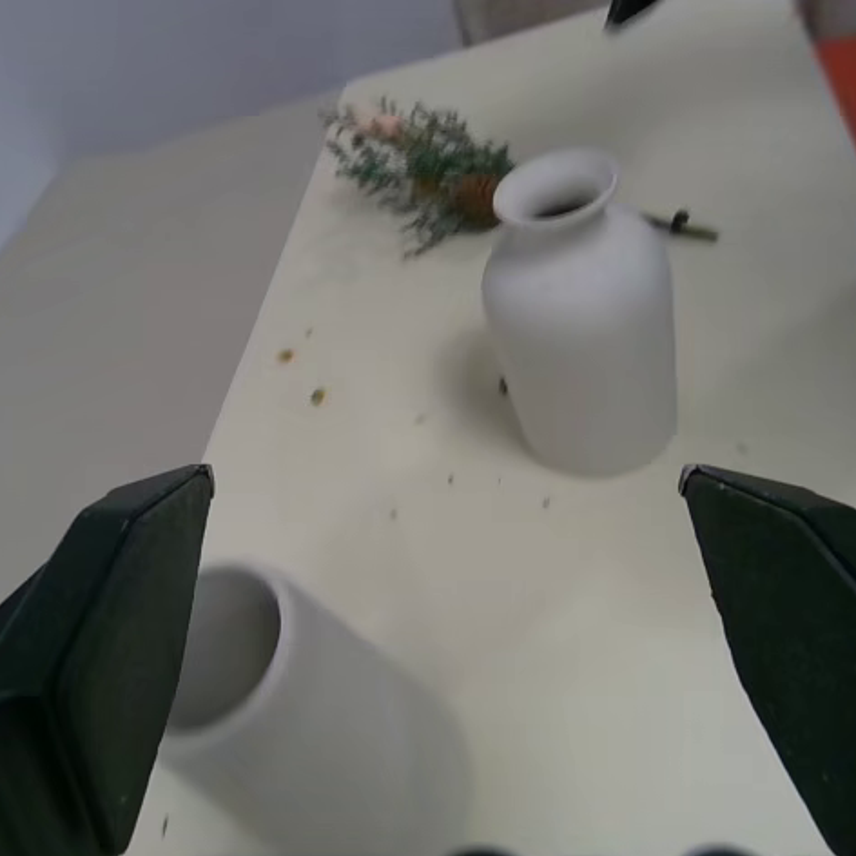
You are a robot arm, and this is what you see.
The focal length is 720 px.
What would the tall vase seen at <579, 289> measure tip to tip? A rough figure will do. 138mm.
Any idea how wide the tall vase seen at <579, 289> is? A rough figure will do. 72mm.
